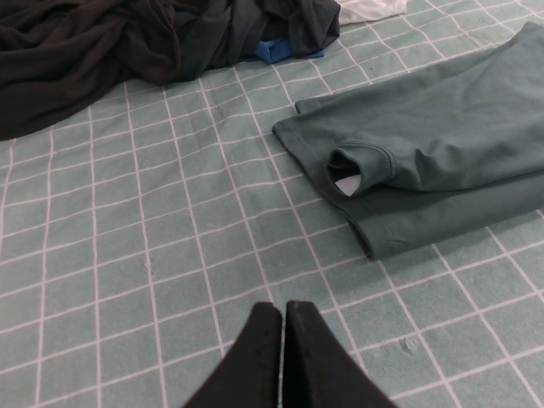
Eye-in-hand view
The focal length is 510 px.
Of the spot at pixel column 47, row 314 and the spot at pixel column 23, row 113, the one nearer the lens is the spot at pixel column 47, row 314.
Between the spot at pixel column 313, row 283 and the spot at pixel column 39, row 97, the one that comes first in depth is the spot at pixel column 313, row 283.
The spot at pixel column 396, row 242 sits 0.399 m from the camera.
Between the spot at pixel column 426, row 301 and the spot at pixel column 3, row 283, the nearer to the camera turns out to be the spot at pixel column 426, row 301.
